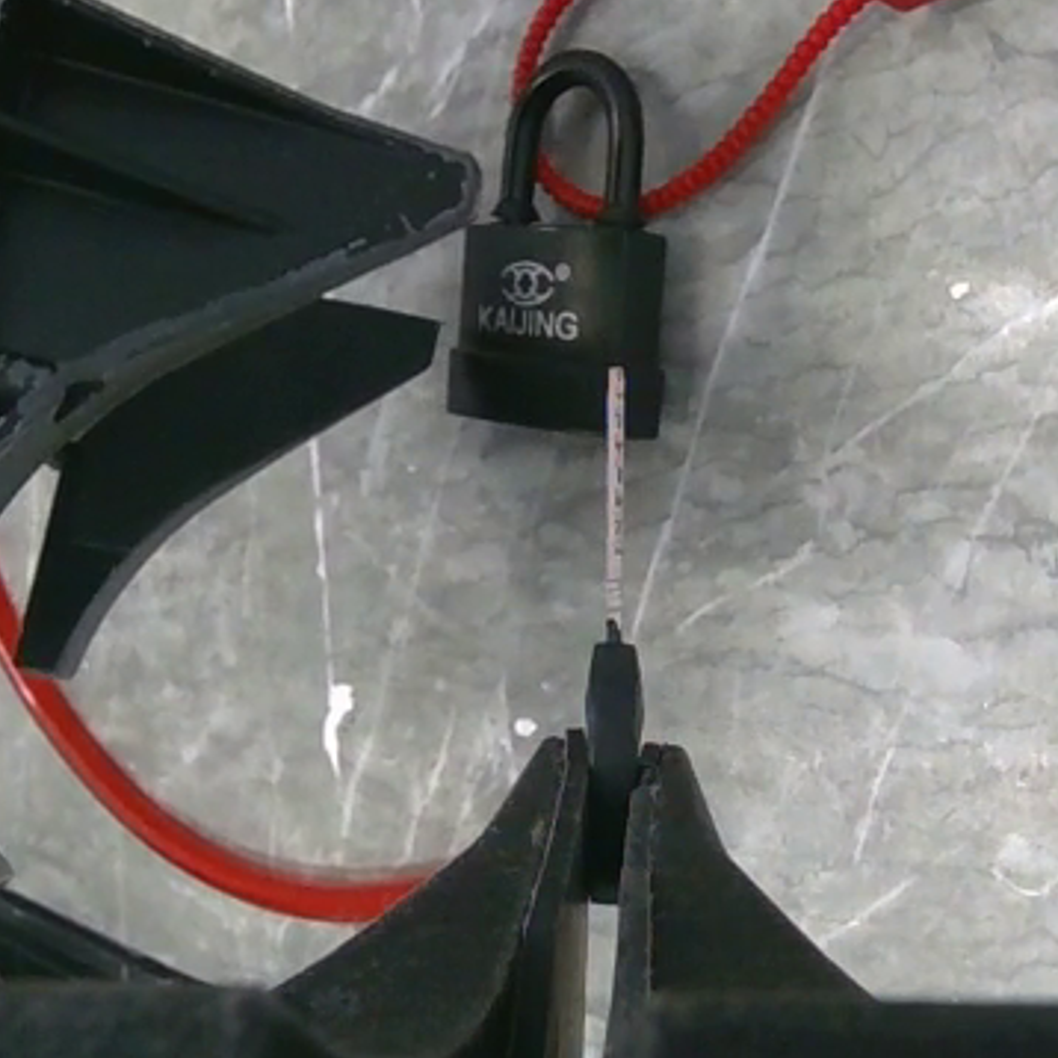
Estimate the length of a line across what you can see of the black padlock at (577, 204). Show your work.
True span ≈ 8.8 cm
Endpoints: (553, 430), (593, 54)
Apparent span = √((593 − 553)² + (430 − 54)²) = 378 px
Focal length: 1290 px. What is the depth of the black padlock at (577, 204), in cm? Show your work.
Depth = focal length × true span / apparent span = 1290 × 8.8 / 378 = 30.0 cm
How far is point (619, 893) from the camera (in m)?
0.095
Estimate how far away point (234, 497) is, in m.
0.428
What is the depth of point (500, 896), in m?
0.094
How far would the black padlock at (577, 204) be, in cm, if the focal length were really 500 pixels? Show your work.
Depth = focal length × true span / apparent span = 500 × 8.8 / 378 = 11.6 cm
